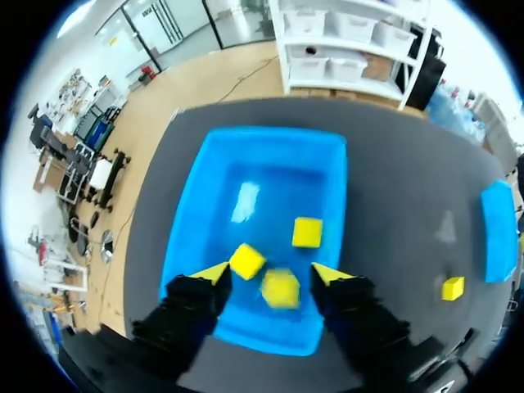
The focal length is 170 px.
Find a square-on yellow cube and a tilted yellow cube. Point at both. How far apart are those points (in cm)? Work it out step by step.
Square-on yellow cube: pixel (308, 232), depth ~ 19.4 cm
Tilted yellow cube: pixel (246, 260), depth ~ 18.4 cm
Offset across the image ~ 7.7 cm
Depth offset = 19.4 - 18.4 = 1.0 cm
Distance = sqrt(offset across the image**2 + depth offset**2) = sqrt(7.7**2 + 1.0**2) = 7.8 cm
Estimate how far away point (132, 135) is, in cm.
154.7
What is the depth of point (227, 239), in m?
0.223
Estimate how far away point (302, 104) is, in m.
0.288
